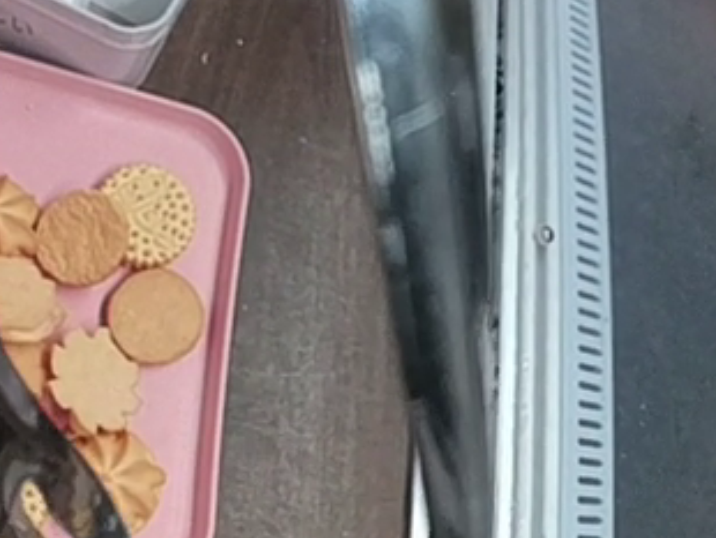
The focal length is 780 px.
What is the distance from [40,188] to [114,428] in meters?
0.111

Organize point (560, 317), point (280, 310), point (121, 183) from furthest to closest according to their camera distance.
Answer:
1. point (560, 317)
2. point (280, 310)
3. point (121, 183)

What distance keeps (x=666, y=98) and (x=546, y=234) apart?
0.628 ft

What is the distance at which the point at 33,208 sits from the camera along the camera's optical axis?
0.319m

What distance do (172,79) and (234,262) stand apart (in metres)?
0.101

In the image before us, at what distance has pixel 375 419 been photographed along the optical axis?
367 mm

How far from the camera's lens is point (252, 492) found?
332mm

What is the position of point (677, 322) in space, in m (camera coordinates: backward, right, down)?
(-0.475, 0.206, 0.037)

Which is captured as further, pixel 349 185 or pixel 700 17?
pixel 700 17

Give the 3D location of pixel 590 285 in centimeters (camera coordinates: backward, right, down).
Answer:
(-45.1, 13.8, 1.0)

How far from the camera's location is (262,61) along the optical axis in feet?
1.316

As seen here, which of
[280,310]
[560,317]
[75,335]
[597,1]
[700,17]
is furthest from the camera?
[700,17]

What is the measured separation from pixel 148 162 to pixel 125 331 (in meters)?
0.081

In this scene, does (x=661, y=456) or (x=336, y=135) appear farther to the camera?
(x=661, y=456)

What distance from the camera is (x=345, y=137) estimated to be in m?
0.410

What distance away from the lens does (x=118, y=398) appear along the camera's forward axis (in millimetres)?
303

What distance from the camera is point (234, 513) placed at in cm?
32.5

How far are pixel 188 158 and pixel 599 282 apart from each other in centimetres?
25.2

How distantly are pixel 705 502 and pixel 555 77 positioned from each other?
295mm

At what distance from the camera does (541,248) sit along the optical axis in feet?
1.455

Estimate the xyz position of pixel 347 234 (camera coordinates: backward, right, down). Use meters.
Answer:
(-0.392, -0.005, -0.017)

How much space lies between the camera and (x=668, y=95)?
1.794ft

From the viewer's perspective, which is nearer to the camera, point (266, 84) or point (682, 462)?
point (266, 84)
